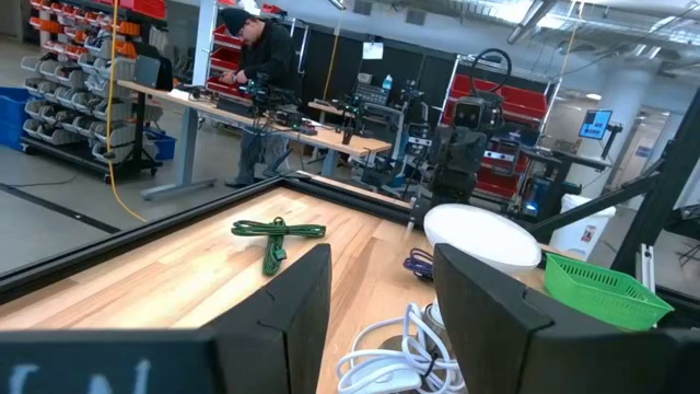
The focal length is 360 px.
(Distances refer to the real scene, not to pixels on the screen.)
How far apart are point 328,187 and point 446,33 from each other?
457.8cm

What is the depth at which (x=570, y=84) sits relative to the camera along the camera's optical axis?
442.3 cm

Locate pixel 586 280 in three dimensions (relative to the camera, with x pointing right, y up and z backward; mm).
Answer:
(426, -145, -638)

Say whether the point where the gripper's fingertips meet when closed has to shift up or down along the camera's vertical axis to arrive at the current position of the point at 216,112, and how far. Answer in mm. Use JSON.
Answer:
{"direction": "up", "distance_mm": 625}

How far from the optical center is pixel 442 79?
4744 mm

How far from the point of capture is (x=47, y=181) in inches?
103.47

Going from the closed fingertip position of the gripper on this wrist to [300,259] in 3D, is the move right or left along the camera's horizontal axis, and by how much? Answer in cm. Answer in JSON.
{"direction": "left", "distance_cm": 2.4}

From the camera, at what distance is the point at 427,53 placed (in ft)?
15.30

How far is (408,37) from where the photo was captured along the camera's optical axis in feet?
15.61

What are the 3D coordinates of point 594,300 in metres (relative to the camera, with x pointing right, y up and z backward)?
(0.377, -0.155, -0.547)

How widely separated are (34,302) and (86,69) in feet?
10.69

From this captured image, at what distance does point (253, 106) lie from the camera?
2.47 m

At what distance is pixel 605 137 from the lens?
13.286 ft

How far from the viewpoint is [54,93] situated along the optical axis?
2894mm

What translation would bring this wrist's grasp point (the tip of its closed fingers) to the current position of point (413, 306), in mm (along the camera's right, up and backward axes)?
(48, -81, -225)

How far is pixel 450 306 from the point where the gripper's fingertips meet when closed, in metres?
0.03

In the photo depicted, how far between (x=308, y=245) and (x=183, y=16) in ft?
15.78

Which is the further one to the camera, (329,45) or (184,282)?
(329,45)

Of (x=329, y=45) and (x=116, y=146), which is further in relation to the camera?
(x=329, y=45)

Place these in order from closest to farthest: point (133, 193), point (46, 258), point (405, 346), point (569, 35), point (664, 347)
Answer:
point (664, 347), point (405, 346), point (46, 258), point (133, 193), point (569, 35)

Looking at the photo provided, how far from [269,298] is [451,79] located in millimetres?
5114

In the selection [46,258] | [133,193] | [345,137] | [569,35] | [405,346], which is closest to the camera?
[405,346]

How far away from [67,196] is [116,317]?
280.6 cm

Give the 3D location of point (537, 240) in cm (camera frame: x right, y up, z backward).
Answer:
(41.7, -8.9, -79.5)

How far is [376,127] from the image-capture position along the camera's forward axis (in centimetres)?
339.3

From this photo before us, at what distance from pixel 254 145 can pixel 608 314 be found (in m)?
2.42

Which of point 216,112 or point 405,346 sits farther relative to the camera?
point 216,112
